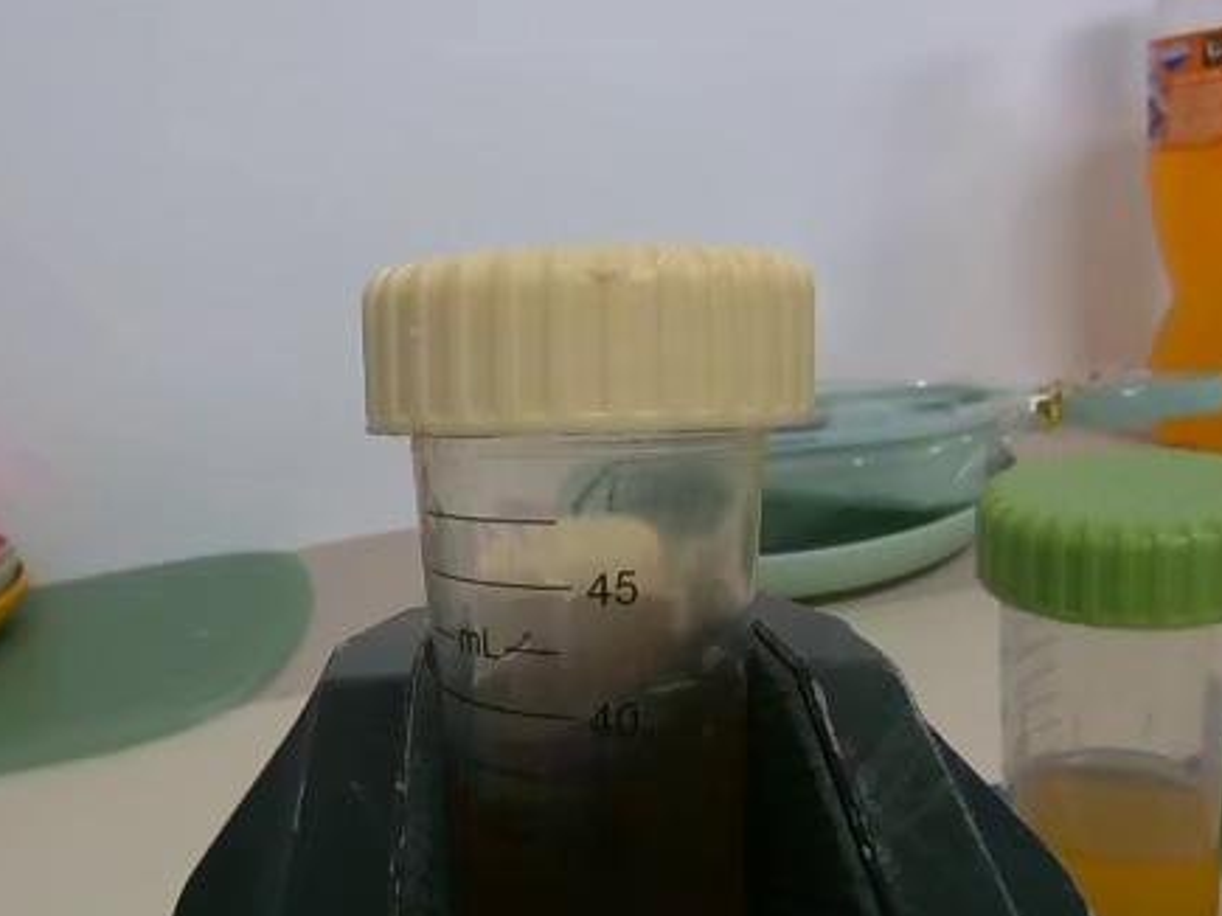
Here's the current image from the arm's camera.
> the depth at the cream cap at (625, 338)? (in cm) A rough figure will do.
7
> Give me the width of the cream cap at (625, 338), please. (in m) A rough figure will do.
0.01
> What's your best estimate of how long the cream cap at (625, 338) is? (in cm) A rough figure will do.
3
